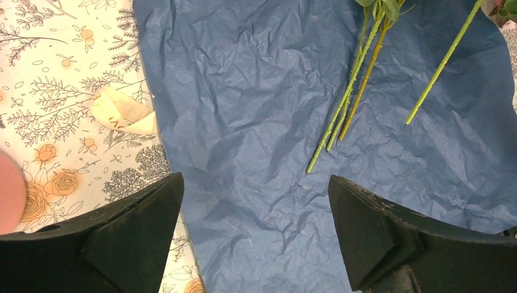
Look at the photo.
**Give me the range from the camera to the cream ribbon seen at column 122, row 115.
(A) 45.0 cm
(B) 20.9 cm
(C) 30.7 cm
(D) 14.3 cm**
(C) 30.7 cm

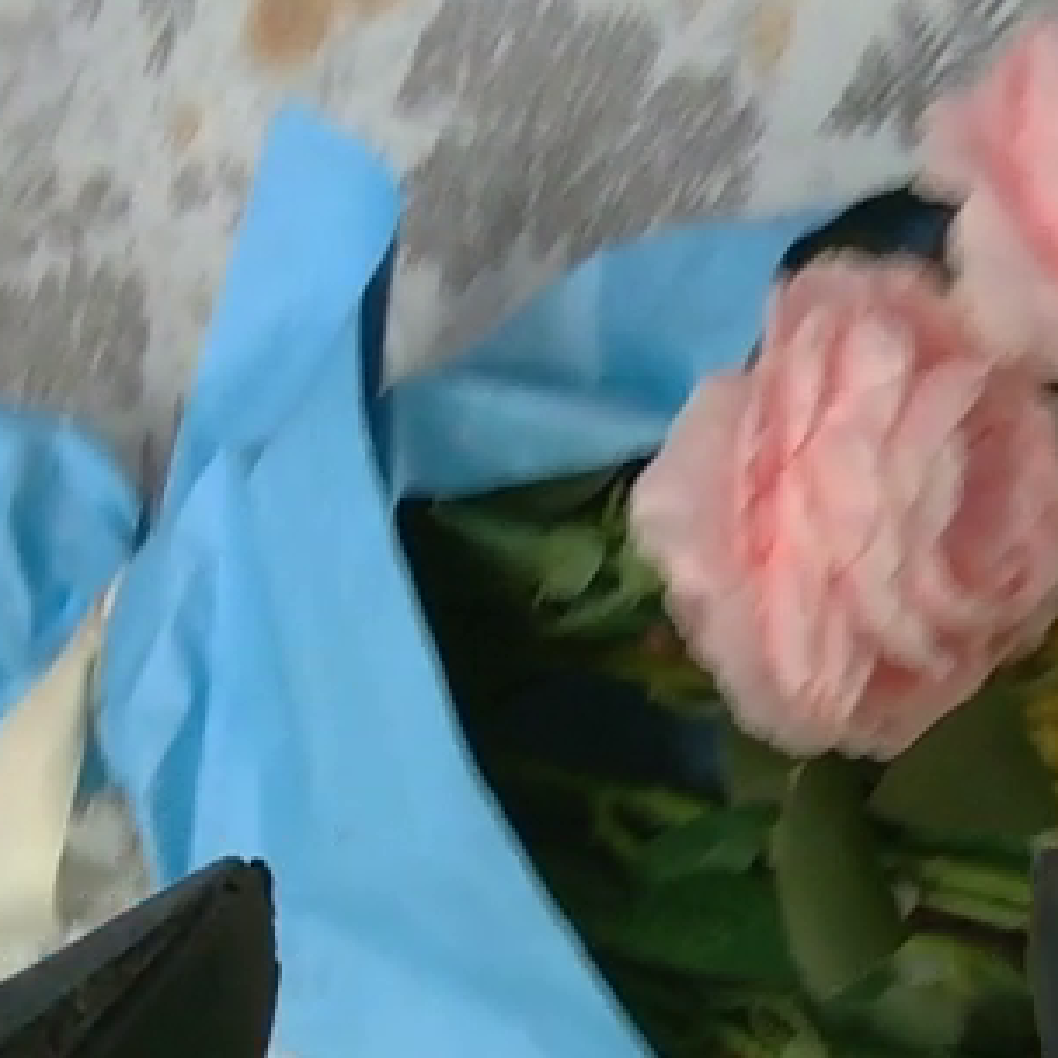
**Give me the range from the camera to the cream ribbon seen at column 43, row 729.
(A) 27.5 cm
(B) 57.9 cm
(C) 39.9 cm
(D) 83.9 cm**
(C) 39.9 cm

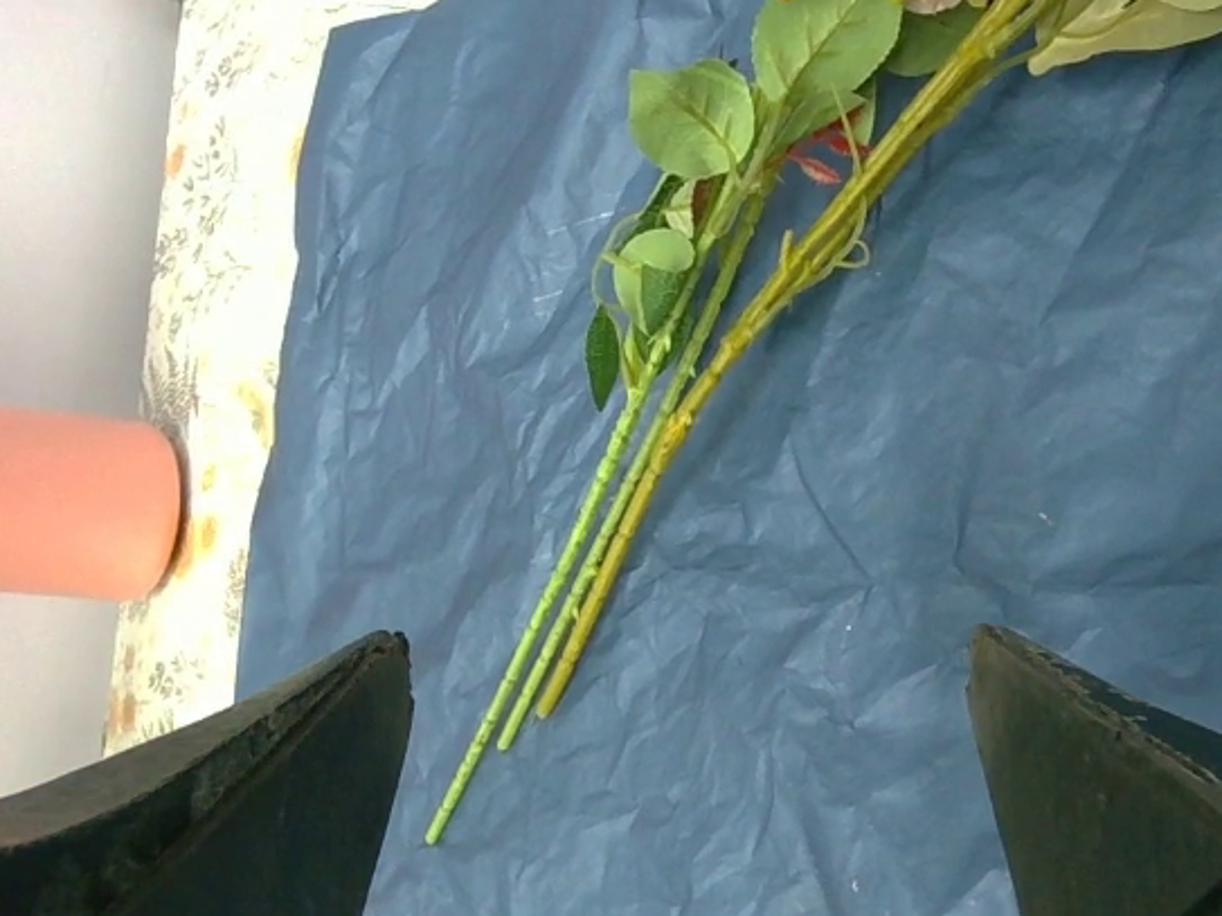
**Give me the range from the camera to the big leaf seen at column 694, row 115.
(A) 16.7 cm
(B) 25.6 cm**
(B) 25.6 cm

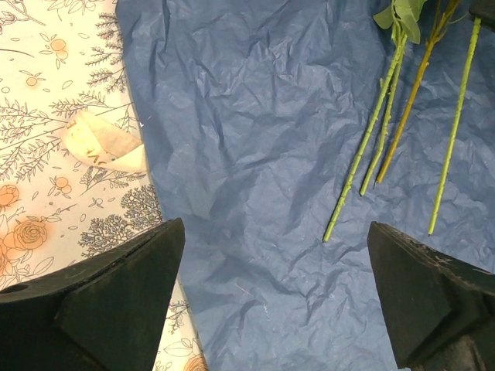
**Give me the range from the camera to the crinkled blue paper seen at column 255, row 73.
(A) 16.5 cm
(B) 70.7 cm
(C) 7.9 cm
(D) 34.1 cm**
(D) 34.1 cm

